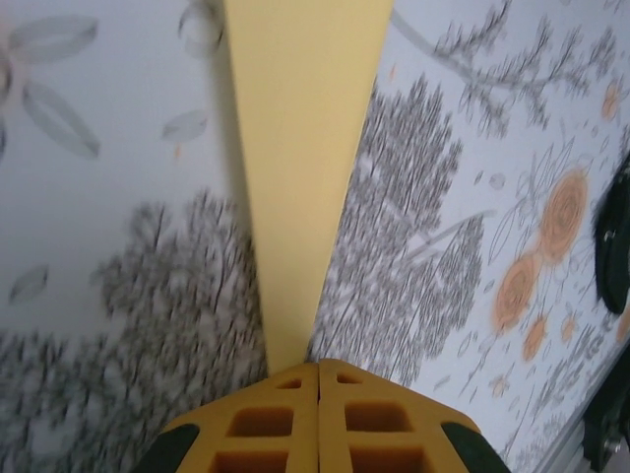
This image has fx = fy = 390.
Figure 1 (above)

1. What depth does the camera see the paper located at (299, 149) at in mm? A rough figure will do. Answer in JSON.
{"value_mm": 74}
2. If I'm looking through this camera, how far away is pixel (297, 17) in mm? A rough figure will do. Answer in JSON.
{"value_mm": 68}
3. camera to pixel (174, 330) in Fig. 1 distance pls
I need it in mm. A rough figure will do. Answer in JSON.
{"value_mm": 71}
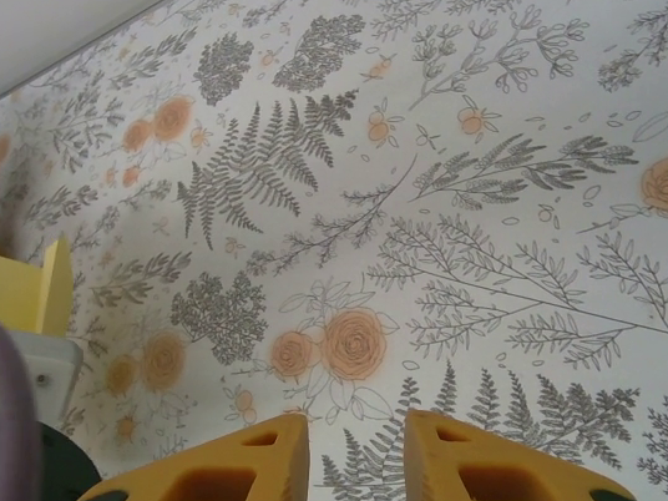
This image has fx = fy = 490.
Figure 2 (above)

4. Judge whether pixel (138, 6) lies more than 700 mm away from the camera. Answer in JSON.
{"value": false}
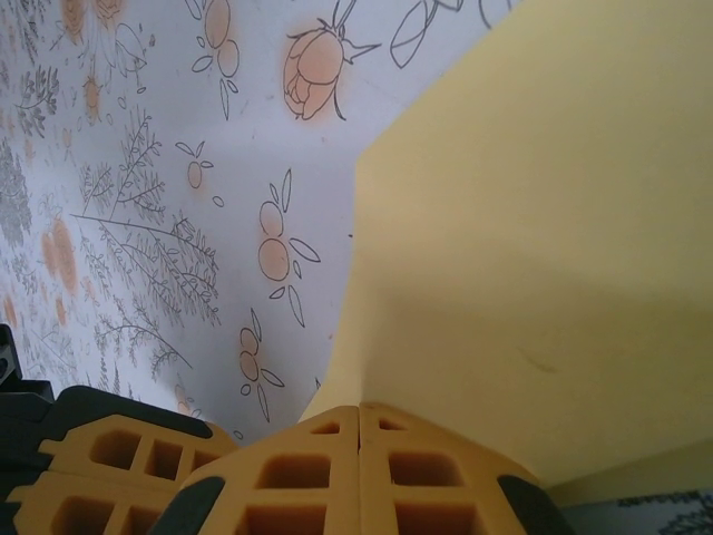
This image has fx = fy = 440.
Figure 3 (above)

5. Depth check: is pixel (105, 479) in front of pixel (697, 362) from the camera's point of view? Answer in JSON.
{"value": false}
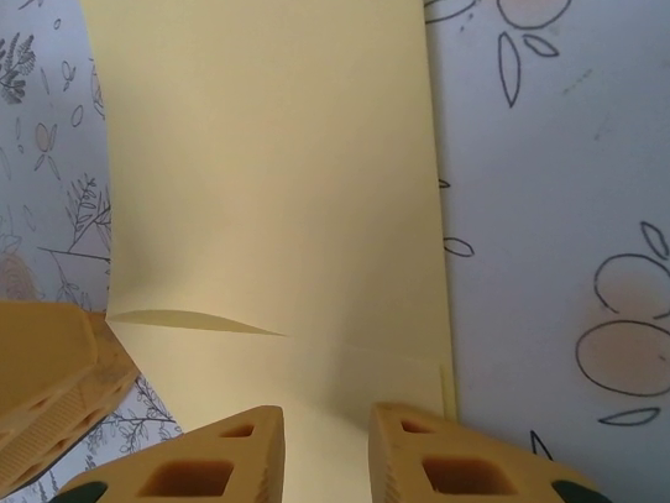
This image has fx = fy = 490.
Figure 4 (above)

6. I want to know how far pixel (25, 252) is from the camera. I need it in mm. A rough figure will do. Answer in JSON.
{"value_mm": 184}
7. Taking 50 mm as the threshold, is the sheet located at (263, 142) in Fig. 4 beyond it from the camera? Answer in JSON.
{"value": true}
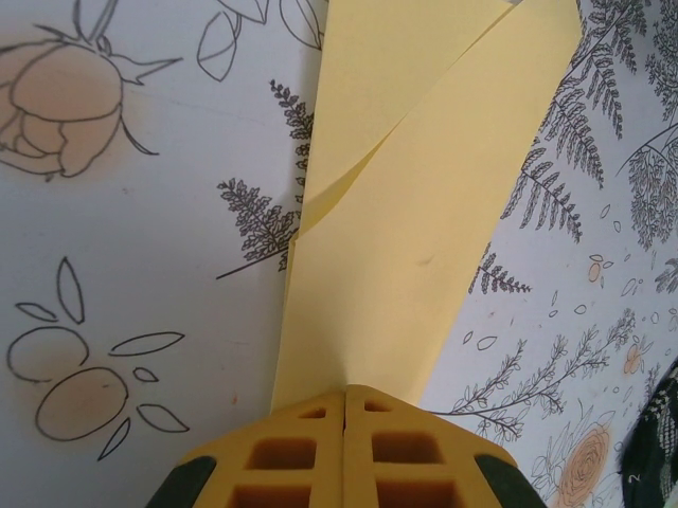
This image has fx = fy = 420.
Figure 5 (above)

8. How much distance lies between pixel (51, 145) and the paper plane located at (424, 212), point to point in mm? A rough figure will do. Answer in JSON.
{"value_mm": 69}
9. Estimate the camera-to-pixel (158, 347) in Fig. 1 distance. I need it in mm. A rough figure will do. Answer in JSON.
{"value_mm": 70}
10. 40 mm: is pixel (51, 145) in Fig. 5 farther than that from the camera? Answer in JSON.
{"value": true}
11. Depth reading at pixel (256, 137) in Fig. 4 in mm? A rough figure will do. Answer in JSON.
{"value_mm": 102}
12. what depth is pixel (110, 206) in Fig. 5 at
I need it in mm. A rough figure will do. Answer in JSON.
{"value_mm": 62}
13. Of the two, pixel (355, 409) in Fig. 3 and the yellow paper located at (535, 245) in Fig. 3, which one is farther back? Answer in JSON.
{"value": "pixel (355, 409) in Fig. 3"}
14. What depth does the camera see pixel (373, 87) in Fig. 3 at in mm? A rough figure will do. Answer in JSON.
{"value_mm": 79}
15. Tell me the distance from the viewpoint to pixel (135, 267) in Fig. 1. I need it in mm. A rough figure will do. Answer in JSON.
{"value_mm": 64}
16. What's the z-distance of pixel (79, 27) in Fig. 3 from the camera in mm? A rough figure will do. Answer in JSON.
{"value_mm": 176}
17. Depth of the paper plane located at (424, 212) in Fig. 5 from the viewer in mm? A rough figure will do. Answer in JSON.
{"value_mm": 92}
